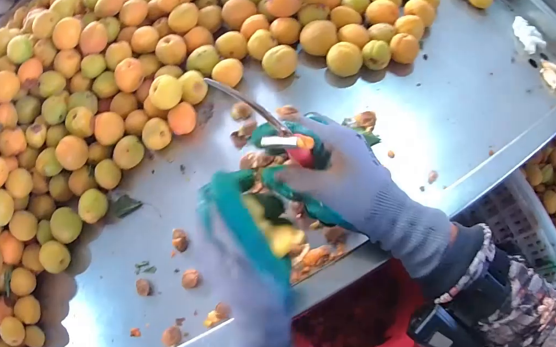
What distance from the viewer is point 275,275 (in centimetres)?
22.8

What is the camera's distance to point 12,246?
0.358 meters

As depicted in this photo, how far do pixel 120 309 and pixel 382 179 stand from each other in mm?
327

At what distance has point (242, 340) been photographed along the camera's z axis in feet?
0.733

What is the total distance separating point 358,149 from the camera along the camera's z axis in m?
0.253

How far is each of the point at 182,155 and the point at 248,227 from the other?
22.8 cm

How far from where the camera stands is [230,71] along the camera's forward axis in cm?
43.4

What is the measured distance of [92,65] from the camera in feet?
1.371

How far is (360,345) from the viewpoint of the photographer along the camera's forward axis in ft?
1.850

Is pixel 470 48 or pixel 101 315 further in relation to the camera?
pixel 470 48

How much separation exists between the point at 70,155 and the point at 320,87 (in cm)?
34.2

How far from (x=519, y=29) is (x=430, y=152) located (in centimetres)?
31.8

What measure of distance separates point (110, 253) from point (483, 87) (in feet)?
1.776

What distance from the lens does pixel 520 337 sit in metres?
0.204

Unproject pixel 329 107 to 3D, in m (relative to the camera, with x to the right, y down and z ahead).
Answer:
(0.066, -0.087, 0.433)

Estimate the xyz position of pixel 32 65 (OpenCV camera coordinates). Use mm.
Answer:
(-353, -171, 384)

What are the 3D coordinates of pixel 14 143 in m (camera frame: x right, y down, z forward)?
(-0.358, -0.054, 0.362)

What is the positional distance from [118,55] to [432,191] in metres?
0.447

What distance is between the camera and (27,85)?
39.3 centimetres
